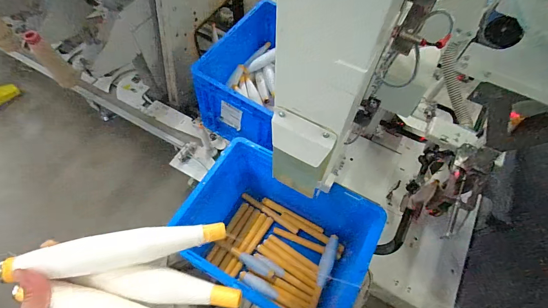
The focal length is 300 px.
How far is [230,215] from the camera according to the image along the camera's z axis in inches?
33.87

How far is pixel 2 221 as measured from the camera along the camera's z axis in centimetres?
143.5

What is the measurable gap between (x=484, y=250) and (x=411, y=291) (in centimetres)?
31.9

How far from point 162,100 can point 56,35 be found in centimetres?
49.2

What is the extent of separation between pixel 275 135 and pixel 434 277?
1.15 m

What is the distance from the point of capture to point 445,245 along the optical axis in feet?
4.01

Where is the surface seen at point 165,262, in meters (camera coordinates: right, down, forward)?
(-0.360, 0.362, 0.985)

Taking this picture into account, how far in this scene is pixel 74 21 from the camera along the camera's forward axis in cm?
127.4

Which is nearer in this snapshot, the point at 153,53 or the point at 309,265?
the point at 309,265

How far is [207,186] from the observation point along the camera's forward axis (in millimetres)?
689

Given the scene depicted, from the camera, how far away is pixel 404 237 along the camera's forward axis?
1237 mm

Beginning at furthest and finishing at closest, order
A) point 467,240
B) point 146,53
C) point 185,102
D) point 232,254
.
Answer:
point 185,102
point 146,53
point 467,240
point 232,254

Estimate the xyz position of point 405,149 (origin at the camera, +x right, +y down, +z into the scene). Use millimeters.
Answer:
(646, -23, 1454)

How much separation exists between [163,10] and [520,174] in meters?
1.46

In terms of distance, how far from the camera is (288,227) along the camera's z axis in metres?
0.89

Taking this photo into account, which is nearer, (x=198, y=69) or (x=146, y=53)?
(x=198, y=69)

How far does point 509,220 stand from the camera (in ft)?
3.36

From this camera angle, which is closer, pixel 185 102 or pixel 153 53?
pixel 153 53

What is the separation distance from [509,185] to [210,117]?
1.05 metres

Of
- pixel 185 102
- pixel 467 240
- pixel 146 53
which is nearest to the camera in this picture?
pixel 467 240

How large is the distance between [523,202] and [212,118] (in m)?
1.06

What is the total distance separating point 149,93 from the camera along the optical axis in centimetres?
153.2

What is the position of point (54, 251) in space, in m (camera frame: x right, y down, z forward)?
(-0.214, 0.095, 0.290)
